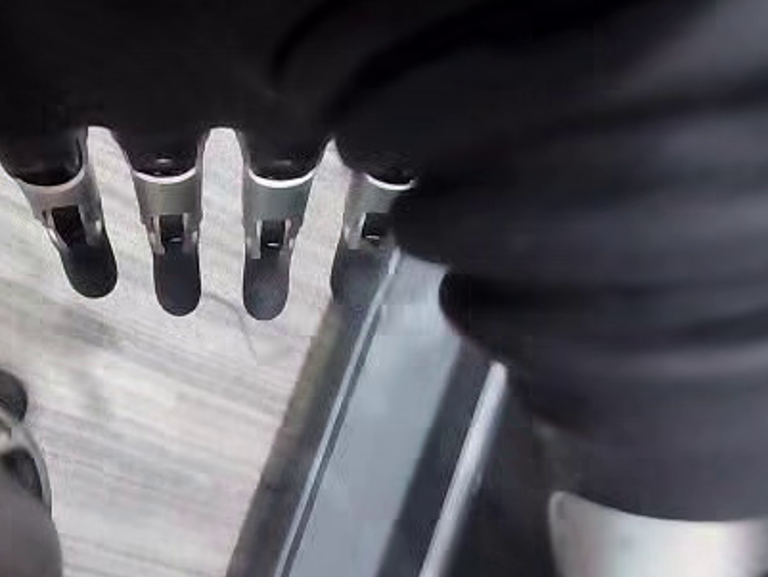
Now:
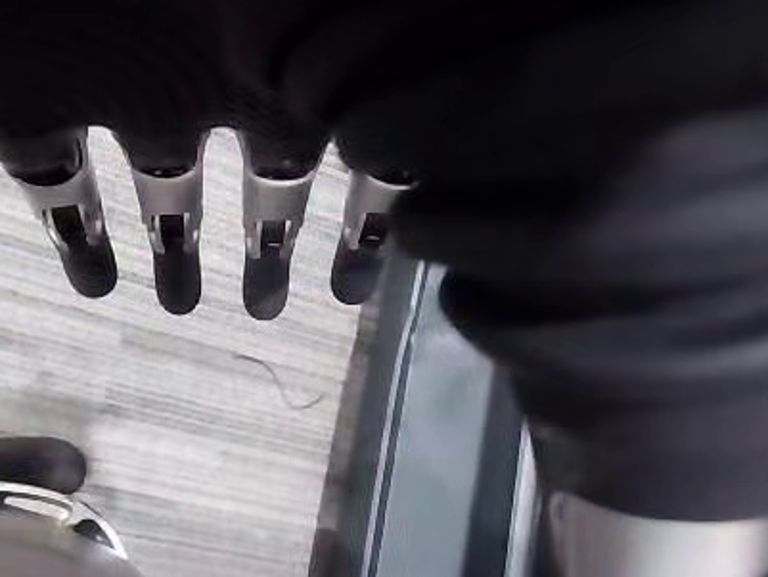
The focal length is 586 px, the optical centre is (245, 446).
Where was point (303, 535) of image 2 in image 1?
[245, 487]
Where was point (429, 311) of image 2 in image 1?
[408, 284]
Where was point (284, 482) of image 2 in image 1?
[235, 431]
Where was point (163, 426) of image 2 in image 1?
[119, 356]
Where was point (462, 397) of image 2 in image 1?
[422, 379]
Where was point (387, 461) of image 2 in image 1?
[334, 431]
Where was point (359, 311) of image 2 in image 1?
hidden
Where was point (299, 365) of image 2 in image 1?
hidden
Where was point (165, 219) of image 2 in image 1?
on the gripper
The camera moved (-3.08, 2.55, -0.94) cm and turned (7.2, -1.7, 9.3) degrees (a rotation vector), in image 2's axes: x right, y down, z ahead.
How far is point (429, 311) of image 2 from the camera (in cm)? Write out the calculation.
Same point in image 1: (408, 284)
Lens distortion: small
Corrected for the turn = (408, 284) rotated by (-7.2, 1.7, -9.3) degrees = (400, 335)
Shift in x = 400 − 429 = -29 px
Pixels from centre = 400 − 245 = 155 px
Depth = (focal length × move right − pixels from centre × move ahead) / shift = (586 × (-3.08) − 155 × (-0.94)) / (-29) = (-1804.88 − (-145.7)) / (-29) = -1659.18 / (-29) = 57.2 cm
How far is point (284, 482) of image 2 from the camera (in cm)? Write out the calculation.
Same point in image 1: (235, 431)
Lens distortion: small
Corrected for the turn = (235, 431) rotated by (-7.2, 1.7, -9.3) degrees = (256, 505)
Shift in x = 256 − 284 = -28 px
Pixels from centre = 256 − 245 = 11 px
Depth = (focal length × move right − pixels from centre × move ahead) / shift = (586 × (-3.08) − 11 × (-0.94)) / (-28) = (-1804.88 − (-10.34)) / (-28) = -1794.54 / (-28) = 64.1 cm
